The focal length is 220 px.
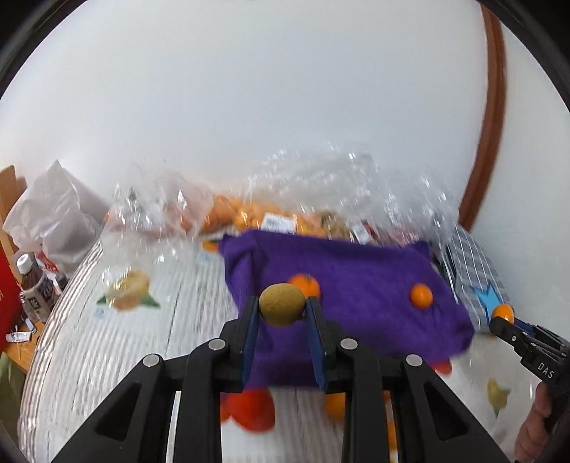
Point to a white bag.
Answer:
(53, 217)

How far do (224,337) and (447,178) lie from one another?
72.6 cm

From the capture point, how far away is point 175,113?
33.6 cm

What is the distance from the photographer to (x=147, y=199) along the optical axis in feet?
0.914

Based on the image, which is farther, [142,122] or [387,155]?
[387,155]

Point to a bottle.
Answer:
[31,285]

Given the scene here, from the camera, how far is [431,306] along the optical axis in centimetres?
29.3

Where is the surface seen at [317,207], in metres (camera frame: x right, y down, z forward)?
(0.070, -0.077, 0.419)

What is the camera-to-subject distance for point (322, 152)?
42.9cm

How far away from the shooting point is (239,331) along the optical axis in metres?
0.086

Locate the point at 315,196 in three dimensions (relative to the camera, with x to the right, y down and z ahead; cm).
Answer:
(6.6, -9.9, 41.9)

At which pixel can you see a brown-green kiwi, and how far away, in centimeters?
(282, 304), 11.4 centimeters

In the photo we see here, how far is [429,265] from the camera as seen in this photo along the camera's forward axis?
349 mm

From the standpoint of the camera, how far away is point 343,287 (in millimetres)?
306

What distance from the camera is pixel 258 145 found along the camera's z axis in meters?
0.403

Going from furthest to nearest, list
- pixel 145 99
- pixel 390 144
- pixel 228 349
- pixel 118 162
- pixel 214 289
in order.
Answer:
1. pixel 390 144
2. pixel 118 162
3. pixel 145 99
4. pixel 214 289
5. pixel 228 349

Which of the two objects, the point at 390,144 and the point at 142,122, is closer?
the point at 142,122

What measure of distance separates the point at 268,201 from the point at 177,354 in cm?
29.9

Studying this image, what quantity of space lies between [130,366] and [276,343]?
15.5 centimetres

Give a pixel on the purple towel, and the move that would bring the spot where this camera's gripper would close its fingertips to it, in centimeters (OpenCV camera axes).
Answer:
(356, 277), offset (11.7, 1.4, 19.8)

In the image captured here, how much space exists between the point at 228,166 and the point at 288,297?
0.373 meters
